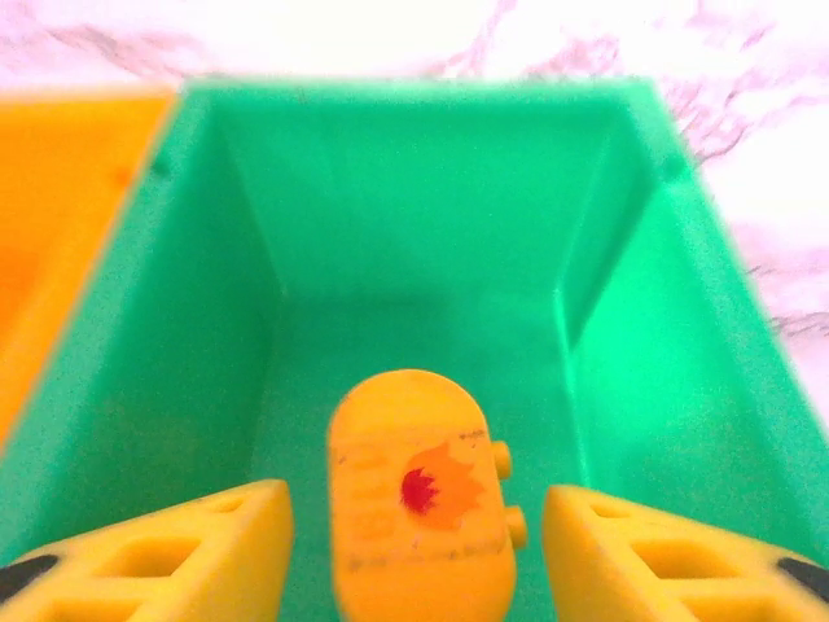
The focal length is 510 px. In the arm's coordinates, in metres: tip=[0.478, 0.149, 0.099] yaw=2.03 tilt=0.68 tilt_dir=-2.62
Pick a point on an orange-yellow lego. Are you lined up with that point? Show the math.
Orange-yellow lego: at (424, 531)
Spot straight below the gripper: (417, 511)
Gap right in the picture ≈ 0.002 m
Gap up in the picture ≈ -0.003 m
Picture right, in the arm's axes = (cos(yaw), sin(yaw)) = (cos(2.03), sin(2.03)) = (-0.443, 0.896)
Picture up, in the arm's axes = (-sin(yaw), cos(yaw)) = (-0.896, -0.443)
Move = gap right · picture right + gap up · picture up = 0.002 · (-0.443, 0.896) + (-0.003) · (-0.896, -0.443) = (0.002, 0.003) m
New position = tip + move = (0.478, 0.149) + (0.002, 0.003) = (0.480, 0.152) m
Length of the move = √(0.002² + 0.003²) = 0.004 m
Lined up (within 0.02 m)? 0.004 < 0.02, so yes
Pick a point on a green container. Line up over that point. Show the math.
Green container: at (280, 301)
Spot straight below the gripper: (417, 511)
Gap right in the picture ≈ -0.054 m
Gap up in the picture ≈ 0.062 m
Picture right, in the arm's axes = (cos(yaw), sin(yaw)) = (cos(2.03), sin(2.03)) = (-0.443, 0.896)
Picture up, in the arm's axes = (-sin(yaw), cos(yaw)) = (-0.896, -0.443)
Move = gap right · picture right + gap up · picture up = -0.054 · (-0.443, 0.896) + 0.062 · (-0.896, -0.443) = (-0.032, -0.076) m
New position = tip + move = (0.478, 0.149) + (-0.032, -0.076) = (0.446, 0.073) m
Length of the move = √((-0.032)² + (-0.076)²) = 0.082 m
Lined up already (within 0.02 m)? 0.082 ≥ 0.02, so no
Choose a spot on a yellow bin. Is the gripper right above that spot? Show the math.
Yellow bin: at (70, 152)
Spot straight below the gripper: (417, 511)
Gap right in the picture ≈ -0.099 m
Gap up in the picture ≈ 0.091 m
Picture right, in the arm's axes = (cos(yaw), sin(yaw)) = (cos(2.03), sin(2.03)) = (-0.443, 0.896)
Picture up, in the arm's axes = (-sin(yaw), cos(yaw)) = (-0.896, -0.443)
Move = gap right · picture right + gap up · picture up = -0.099 · (-0.443, 0.896) + 0.091 · (-0.896, -0.443) = (-0.038, -0.129) m
New position = tip + move = (0.478, 0.149) + (-0.038, -0.129) = (0.440, 0.020) m
Length of the move = √((-0.038)² + (-0.129)²) = 0.134 m
Lined up (within 0.02 m)? 0.134 ≥ 0.02, so no
